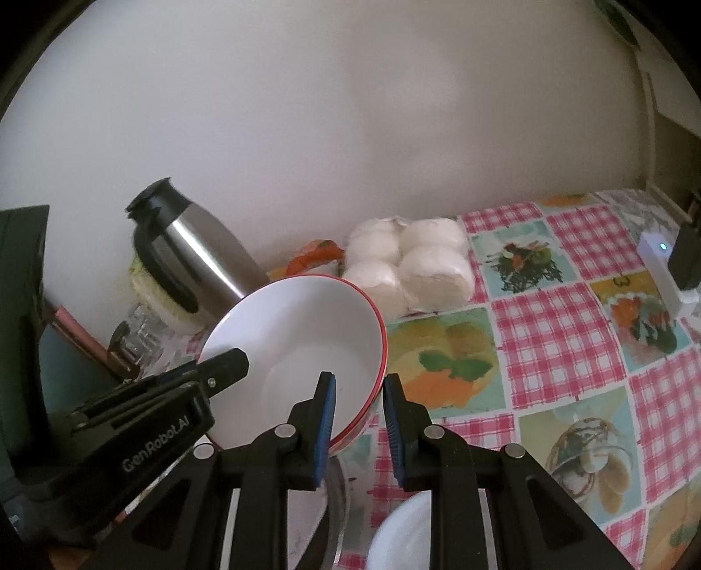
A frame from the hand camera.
Q1. Give me the range from the camera to the spot at pixel (316, 205). Report lengths in cm.
A1. That's 43.3 centimeters.

Q2. depth from camera for the spot at pixel (542, 311)
Report lengths in cm.
A2. About 22.7 centimeters from the camera.

Q3. If I'm looking through this camera, how far away is the spot at pixel (412, 98), in cm?
A3. I'd say 28.5 centimeters.

Q4. How far is the spot at pixel (467, 318) from where the picture was taken, in cm?
A4. Around 26.5 centimeters.

Q5. please estimate depth for the spot at pixel (433, 468)
Report lengths in cm.
A5. Looks like 6.7 centimeters.

Q6. I'd like the distance from the camera to the spot at pixel (139, 211). Report lengths in cm.
A6. That's 24.5 centimeters.

Q7. How far into the scene is the spot at pixel (371, 502), counting from the camera, in cm?
A7. Around 18.7 centimeters.

